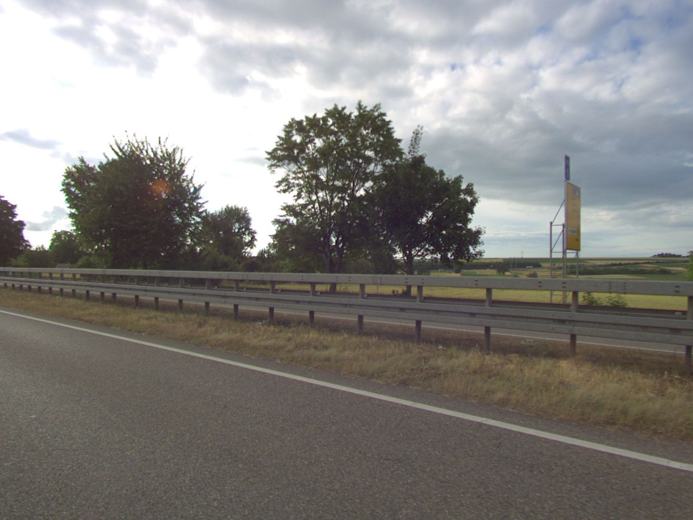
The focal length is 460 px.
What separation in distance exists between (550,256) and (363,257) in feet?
36.9

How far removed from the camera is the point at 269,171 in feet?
87.2

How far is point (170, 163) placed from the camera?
39416mm

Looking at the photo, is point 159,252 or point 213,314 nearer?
point 213,314

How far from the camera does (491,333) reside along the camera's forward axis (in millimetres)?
9402

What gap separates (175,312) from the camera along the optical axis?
1334 centimetres

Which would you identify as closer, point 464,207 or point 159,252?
point 464,207

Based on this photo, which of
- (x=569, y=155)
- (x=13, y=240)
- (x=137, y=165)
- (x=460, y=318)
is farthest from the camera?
(x=13, y=240)

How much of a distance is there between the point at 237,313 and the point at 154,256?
26.9 meters

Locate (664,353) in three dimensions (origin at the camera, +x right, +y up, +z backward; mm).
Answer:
(4797, -1377, -7401)

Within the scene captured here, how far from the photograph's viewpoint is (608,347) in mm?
7725

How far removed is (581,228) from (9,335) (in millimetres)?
19441

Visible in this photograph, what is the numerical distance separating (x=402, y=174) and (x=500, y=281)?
14.5m

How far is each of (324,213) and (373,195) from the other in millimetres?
3397

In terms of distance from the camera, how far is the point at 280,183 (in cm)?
2822

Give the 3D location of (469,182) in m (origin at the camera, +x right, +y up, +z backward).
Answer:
(5.97, 3.68, -22.95)

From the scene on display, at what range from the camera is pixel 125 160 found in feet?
110

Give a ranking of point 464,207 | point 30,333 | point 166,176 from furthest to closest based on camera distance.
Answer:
point 166,176 > point 464,207 > point 30,333

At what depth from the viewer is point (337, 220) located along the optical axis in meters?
26.2

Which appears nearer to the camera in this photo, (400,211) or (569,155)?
(569,155)

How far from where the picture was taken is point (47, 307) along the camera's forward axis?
13.7 meters

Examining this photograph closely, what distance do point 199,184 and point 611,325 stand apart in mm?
39989

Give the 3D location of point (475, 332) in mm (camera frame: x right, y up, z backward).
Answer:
(2496, -1375, -9217)
